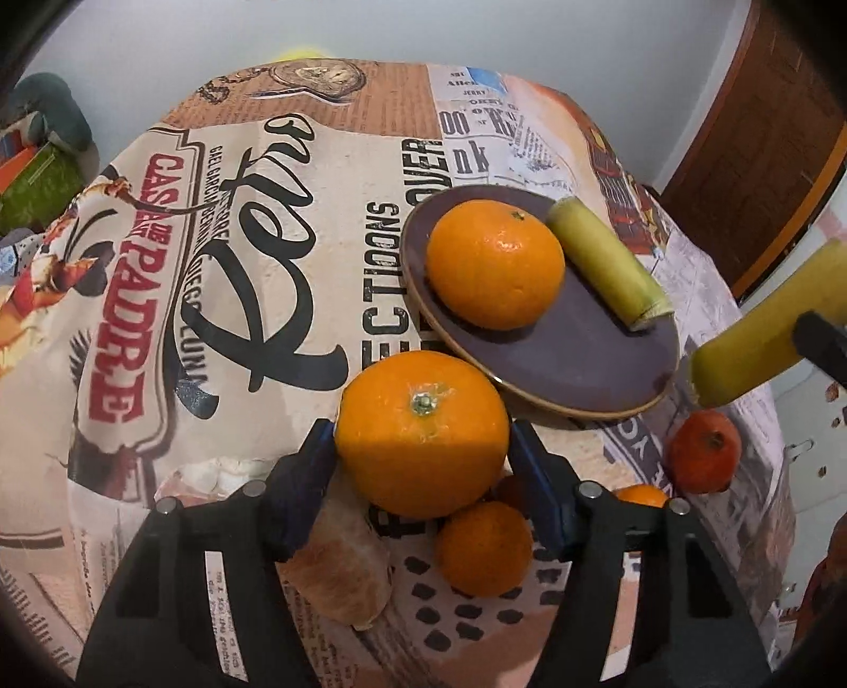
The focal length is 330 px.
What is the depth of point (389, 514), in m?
0.117
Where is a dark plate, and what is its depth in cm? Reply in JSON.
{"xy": [577, 361], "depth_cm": 16.3}
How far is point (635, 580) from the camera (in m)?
0.102
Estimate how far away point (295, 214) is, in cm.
19.9
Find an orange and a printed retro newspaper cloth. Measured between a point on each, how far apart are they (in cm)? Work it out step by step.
Orange: pixel (495, 263), depth ≈ 13.6 cm
Printed retro newspaper cloth: pixel (201, 307), depth ≈ 14.1 cm
Offset in the image plane ≈ 14.9 cm
Depth offset = 14.1 − 13.6 = 0.5 cm
Straight-line distance = √(offset in the image plane² + depth offset²) = √(14.9² + 0.5²) = 14.9 cm
